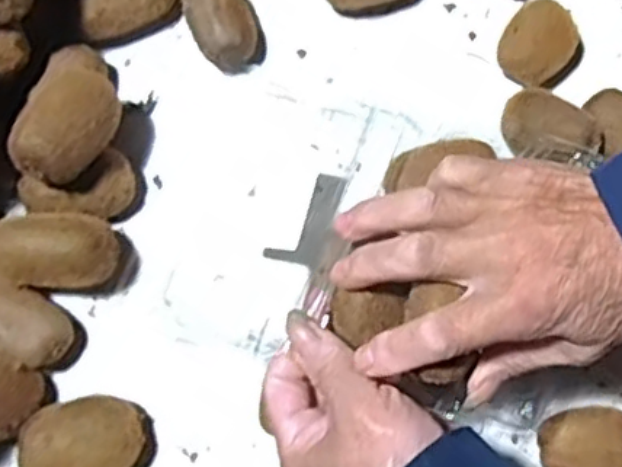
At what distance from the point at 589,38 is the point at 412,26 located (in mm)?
118

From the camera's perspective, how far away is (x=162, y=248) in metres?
0.543

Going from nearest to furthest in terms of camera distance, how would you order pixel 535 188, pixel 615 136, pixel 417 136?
pixel 535 188
pixel 615 136
pixel 417 136

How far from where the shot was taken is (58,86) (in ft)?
1.636

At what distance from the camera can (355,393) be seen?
1.268ft

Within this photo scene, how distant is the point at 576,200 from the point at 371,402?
0.434ft

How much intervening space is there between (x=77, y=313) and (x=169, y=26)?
0.196 meters

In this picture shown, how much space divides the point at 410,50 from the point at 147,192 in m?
0.194

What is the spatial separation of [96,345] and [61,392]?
0.109 feet

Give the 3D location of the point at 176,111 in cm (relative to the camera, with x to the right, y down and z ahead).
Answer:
(-8.6, -8.0, 55.5)

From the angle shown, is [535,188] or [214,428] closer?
[535,188]

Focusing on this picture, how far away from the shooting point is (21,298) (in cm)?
52.4

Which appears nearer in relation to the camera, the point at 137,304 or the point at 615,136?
the point at 615,136

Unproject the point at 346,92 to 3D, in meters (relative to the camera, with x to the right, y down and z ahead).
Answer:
(0.024, -0.092, 0.540)

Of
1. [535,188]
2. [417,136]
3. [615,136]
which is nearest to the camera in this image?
[535,188]

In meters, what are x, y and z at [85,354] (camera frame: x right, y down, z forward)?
(-0.137, 0.073, 0.538)

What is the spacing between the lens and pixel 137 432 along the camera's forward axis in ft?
1.661

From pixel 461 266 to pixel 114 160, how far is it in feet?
0.829

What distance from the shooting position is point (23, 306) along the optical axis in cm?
52.3

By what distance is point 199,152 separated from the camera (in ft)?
1.797

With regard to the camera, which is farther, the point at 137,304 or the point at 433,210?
the point at 137,304

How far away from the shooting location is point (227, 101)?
1.807ft

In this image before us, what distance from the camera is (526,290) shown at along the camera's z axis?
35.6 centimetres
